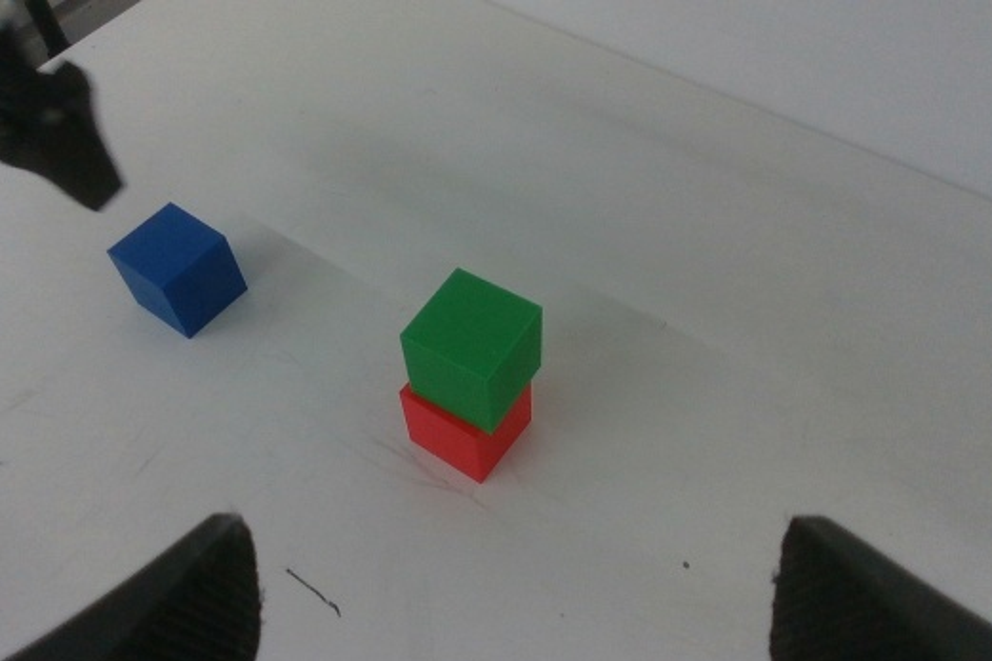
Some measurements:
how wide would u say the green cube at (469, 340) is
6.8 cm
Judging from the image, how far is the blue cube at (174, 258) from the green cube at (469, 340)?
21.4 cm
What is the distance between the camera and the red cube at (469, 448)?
45.6 cm
